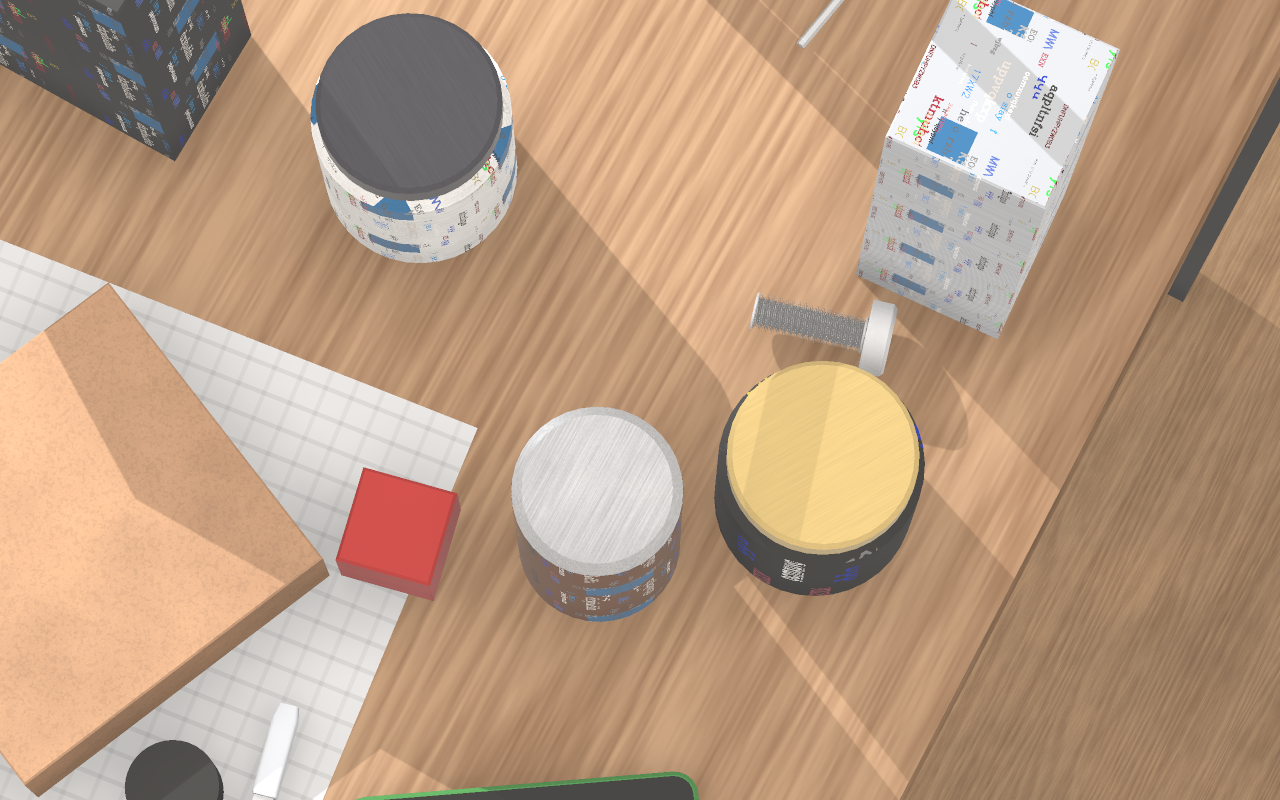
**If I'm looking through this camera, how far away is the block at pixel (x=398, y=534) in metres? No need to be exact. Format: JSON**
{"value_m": 1.8}

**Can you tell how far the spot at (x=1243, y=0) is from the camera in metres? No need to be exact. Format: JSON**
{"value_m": 1.9}

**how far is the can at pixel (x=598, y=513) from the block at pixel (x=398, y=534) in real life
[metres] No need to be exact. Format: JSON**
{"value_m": 0.1}

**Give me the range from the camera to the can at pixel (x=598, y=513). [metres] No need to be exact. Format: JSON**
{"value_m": 1.7}

